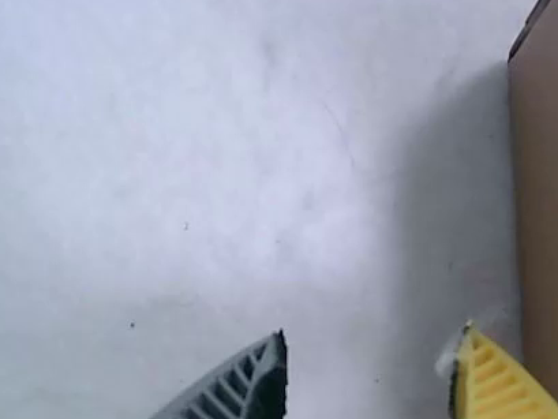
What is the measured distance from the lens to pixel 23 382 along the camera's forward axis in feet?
0.54

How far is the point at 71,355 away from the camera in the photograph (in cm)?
16.5

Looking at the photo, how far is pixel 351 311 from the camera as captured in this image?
16.4cm

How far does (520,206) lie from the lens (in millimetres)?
159

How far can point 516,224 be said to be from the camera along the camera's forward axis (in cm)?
16.3

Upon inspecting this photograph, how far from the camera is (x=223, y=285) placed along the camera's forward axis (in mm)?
166

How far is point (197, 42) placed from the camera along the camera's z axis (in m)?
0.17

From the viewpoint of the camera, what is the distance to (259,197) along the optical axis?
16.9 cm

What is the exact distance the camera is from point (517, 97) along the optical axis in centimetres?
16.1

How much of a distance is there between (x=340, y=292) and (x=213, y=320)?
35 mm

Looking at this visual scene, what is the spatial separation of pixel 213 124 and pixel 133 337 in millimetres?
61

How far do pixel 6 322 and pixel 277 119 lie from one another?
0.09 metres

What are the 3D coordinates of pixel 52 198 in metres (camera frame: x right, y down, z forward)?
(-0.060, -0.003, 0.170)

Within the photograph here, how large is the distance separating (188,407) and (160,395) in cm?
6.3

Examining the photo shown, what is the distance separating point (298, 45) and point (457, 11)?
4.5 centimetres

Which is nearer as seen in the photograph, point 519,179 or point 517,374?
point 517,374

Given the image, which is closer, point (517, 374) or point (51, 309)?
point (517, 374)

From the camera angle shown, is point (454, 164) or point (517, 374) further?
point (454, 164)

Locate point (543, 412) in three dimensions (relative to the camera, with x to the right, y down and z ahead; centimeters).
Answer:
(4.5, 3.5, 10.2)

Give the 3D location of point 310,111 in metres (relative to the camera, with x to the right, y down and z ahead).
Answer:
(0.009, -0.027, 0.171)
